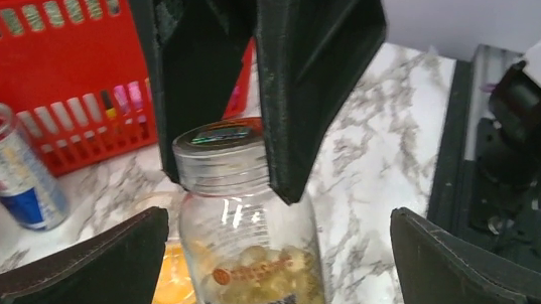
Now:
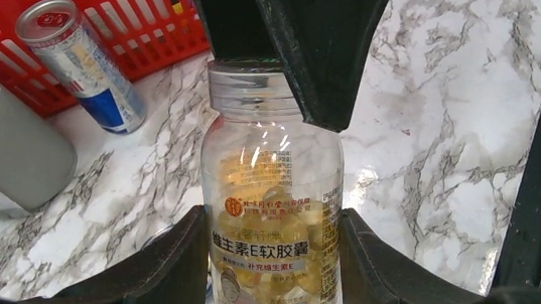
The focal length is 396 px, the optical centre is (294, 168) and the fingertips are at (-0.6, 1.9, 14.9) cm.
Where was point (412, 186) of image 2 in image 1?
[325, 279]
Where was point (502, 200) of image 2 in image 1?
[400, 290]
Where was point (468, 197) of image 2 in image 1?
[373, 288]
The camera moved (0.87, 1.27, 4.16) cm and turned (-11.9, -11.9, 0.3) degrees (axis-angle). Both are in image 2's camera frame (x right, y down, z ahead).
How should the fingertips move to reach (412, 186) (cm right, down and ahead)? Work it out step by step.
Same point in image 1: (325, 279)
Lens distortion: small, but the point shifts too little to triangulate reliably
Depth by eye: about 35.4 cm
Right of the camera = (x - centre x) * depth / focal length = (412 - 294) * 35.4 / 396 = 10.5 cm
Down from the camera = (y - centre y) * depth / focal length = (186 - 168) * 35.4 / 396 = 1.6 cm
Offset = (right, down, depth) - fingertips = (10.5, 1.6, 35.4) - (-0.6, 1.9, 14.9) = (11.1, -0.3, 20.5) cm
Is that point where the fingertips would close? no
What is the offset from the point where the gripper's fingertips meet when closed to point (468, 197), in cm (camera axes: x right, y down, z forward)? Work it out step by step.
Same point in image 1: (373, 288)
Lens distortion: small
With the camera's turn undone = (373, 288) rotated by (11.9, 11.9, -0.3) degrees = (459, 206)
Disparity in x = 459 - 468 = -9 px, too small to triangulate
Depth by eye: about 34.3 cm
Right of the camera = (x - centre x) * depth / focal length = (468 - 294) * 34.3 / 396 = 15.1 cm
Down from the camera = (y - centre y) * depth / focal length = (197 - 168) * 34.3 / 396 = 2.5 cm
Offset = (right, down, depth) - fingertips = (15.1, 2.5, 34.3) - (-0.6, 1.9, 14.9) = (15.7, 0.6, 19.4) cm
Is that point where the fingertips would close? no
